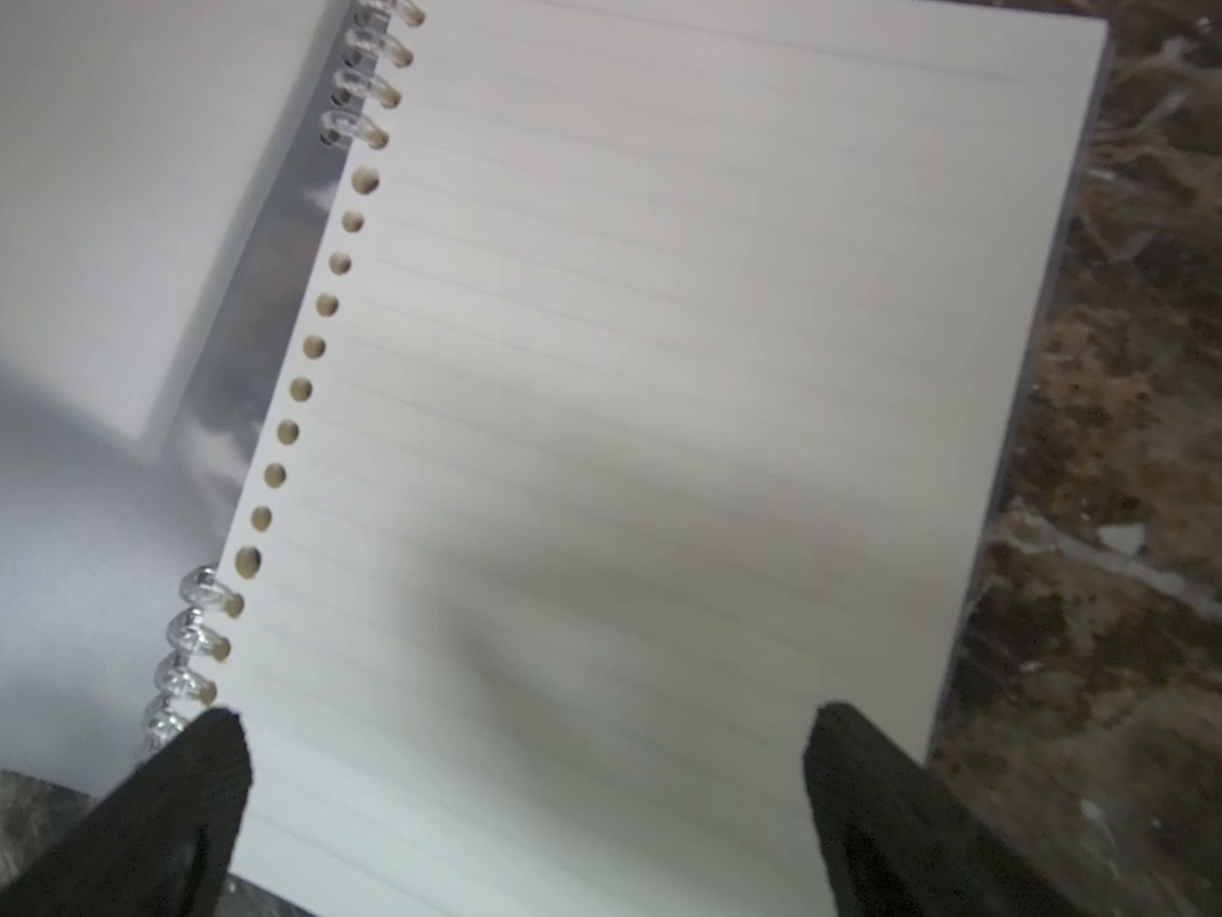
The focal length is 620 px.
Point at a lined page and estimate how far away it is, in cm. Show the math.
Pixel: (619, 486)
Opposite edges: (284, 368), (977, 544)
Size in pixels = √((977 − 284)² + (544 − 368)²) = 715 px
Physical size ≈ 14.8 cm
Distance from the camera = focal length × physical size / size in pixels = 620 × 14.8 / 715 = 12.8 cm
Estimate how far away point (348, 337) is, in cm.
14.4
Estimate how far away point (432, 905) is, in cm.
13.2
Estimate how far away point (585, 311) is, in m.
0.134
